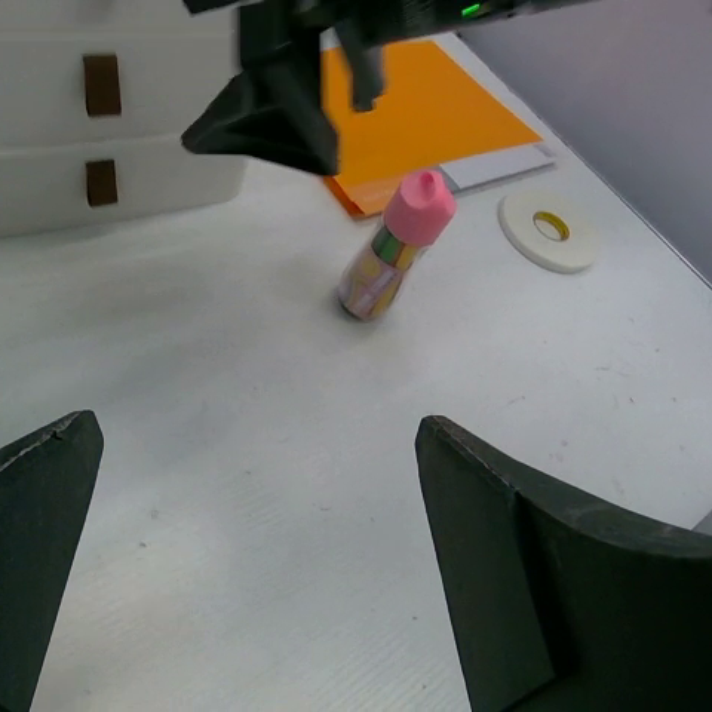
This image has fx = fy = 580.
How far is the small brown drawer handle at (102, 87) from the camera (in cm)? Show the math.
True span ≈ 3.5 cm
Edge pixels: (100, 56), (104, 115)
Apparent span = √((104 − 100)² + (115 − 56)²) = 59 px
Distance = focal length × true span ÷ apparent span = 580 × 3.5 ÷ 59 = 34.4 cm
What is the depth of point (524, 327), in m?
0.527
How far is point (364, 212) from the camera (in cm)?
52.9
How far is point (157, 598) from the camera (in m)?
0.333
